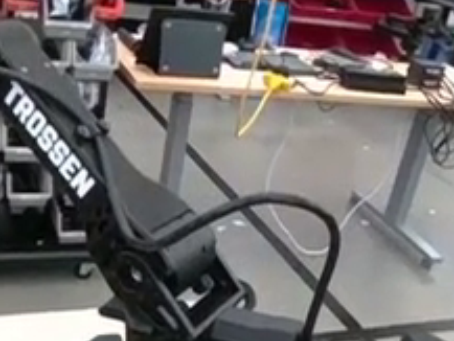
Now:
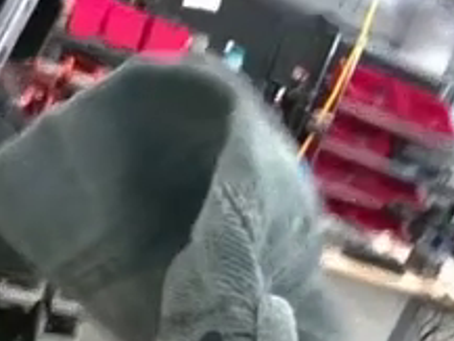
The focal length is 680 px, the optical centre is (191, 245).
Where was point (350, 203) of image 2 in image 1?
[339, 28]
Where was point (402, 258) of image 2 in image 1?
[402, 72]
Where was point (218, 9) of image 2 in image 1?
out of view
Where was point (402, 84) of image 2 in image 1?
out of view
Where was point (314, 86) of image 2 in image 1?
out of view
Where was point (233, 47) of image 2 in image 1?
out of view
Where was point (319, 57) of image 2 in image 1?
out of view
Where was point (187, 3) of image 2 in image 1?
out of view
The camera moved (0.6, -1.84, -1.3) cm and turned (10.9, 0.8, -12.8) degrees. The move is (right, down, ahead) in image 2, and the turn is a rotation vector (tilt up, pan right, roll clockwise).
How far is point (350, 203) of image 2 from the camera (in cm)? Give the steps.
In image 1: (339, 28)
Lens distortion: small
With the camera's turn undone = (339, 28) rotated by (-10.9, -0.8, 12.8) degrees = (353, 198)
Parallax in y = 198 − 203 = -5 px, too small to triangulate
Depth by eye ≈ 547.0 cm
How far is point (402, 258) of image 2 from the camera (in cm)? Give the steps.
In image 1: (402, 72)
Lens distortion: small
With the camera's turn undone = (402, 72) rotated by (-10.9, -0.8, 12.8) degrees = (405, 252)
Parallax in y = 252 − 258 = -6 px, too small to triangulate
Depth by eye ≈ 286.3 cm
